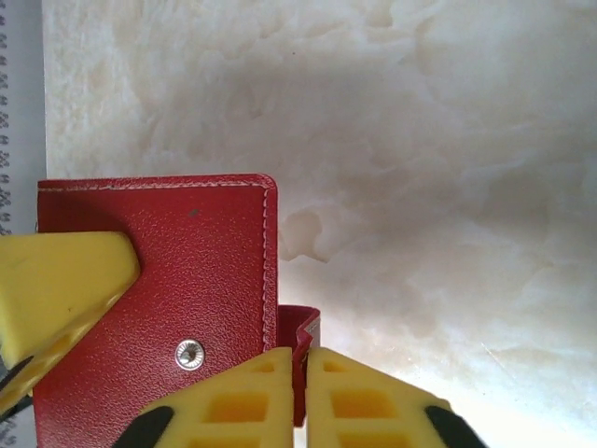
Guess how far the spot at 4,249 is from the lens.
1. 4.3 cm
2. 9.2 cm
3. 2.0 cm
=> 2. 9.2 cm
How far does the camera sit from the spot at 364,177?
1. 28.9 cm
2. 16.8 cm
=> 2. 16.8 cm
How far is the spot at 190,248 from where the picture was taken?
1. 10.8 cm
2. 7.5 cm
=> 1. 10.8 cm
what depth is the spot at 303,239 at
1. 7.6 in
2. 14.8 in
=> 1. 7.6 in
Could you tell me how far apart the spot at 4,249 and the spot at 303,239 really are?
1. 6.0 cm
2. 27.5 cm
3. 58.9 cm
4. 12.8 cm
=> 4. 12.8 cm
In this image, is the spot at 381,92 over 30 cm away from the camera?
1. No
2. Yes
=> 1. No
